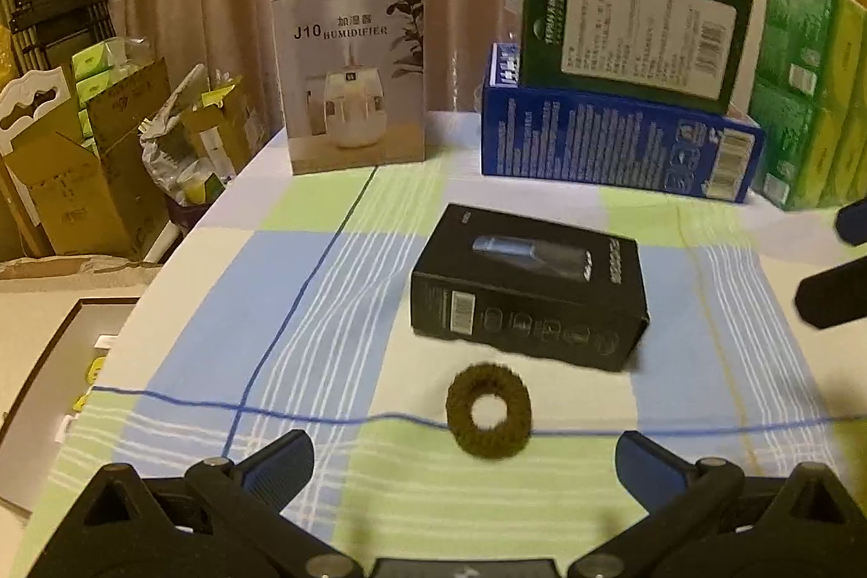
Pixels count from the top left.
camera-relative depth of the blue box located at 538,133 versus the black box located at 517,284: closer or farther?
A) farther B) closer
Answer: A
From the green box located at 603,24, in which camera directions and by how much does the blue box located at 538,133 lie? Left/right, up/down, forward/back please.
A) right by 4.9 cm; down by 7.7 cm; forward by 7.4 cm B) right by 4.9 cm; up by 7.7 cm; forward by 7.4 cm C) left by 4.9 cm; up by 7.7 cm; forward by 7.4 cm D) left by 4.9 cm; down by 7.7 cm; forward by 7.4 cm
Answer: D
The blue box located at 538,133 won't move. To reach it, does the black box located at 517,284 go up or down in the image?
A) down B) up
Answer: B
